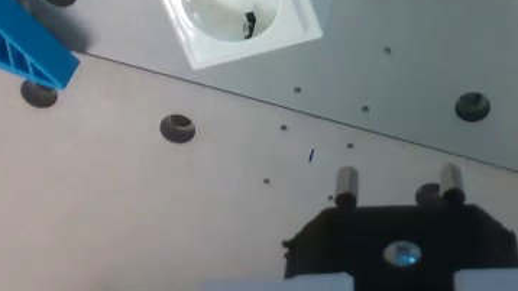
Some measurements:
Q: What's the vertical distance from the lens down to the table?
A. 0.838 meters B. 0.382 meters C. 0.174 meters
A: B. 0.382 meters
